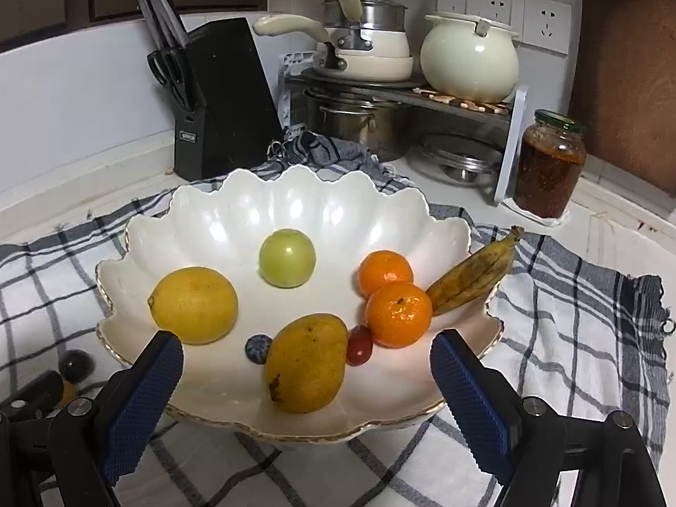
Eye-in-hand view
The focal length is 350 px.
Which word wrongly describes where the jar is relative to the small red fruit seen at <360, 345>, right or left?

Left

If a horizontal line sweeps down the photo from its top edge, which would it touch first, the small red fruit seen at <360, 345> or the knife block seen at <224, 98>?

The knife block

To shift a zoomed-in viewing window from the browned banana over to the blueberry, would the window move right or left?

Left

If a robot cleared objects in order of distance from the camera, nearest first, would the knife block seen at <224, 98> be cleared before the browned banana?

No

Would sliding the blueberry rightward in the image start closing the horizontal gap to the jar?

Yes

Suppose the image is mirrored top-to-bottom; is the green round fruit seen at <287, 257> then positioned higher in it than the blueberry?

No

